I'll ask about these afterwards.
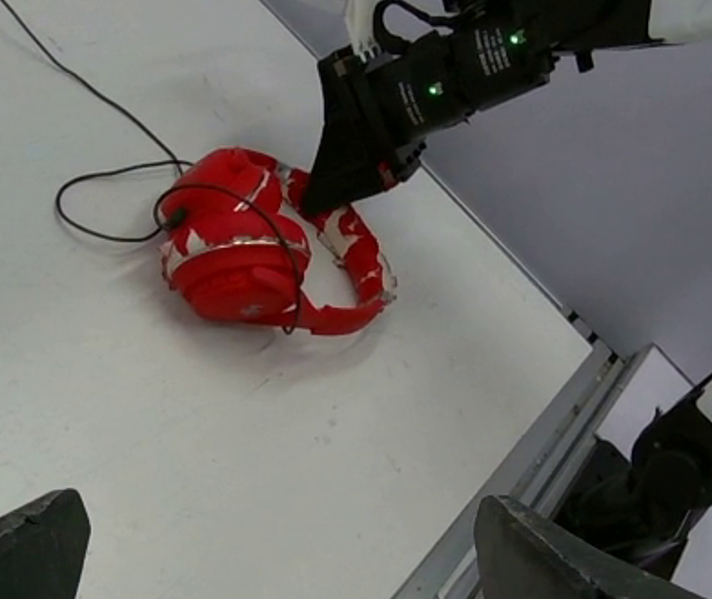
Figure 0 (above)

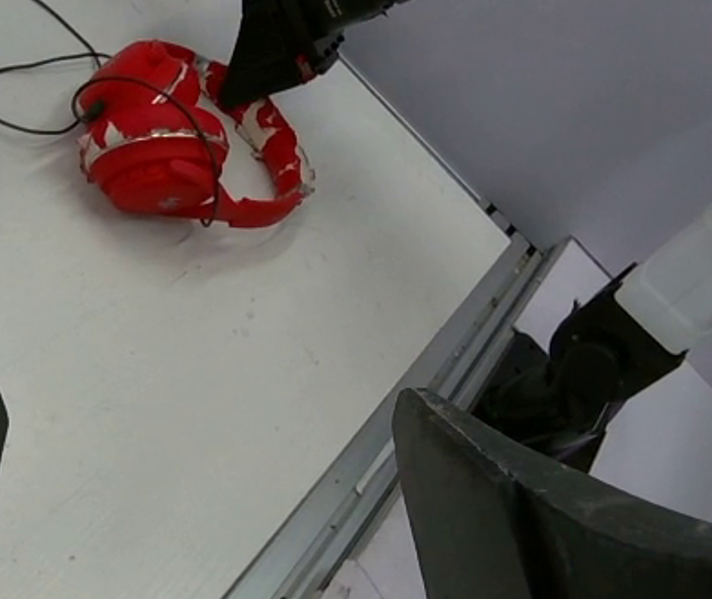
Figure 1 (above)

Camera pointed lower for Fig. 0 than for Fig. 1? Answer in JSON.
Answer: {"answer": "no"}
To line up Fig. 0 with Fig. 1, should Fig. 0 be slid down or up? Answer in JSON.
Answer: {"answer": "up"}
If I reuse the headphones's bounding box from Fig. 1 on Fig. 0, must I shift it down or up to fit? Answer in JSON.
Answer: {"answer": "down"}
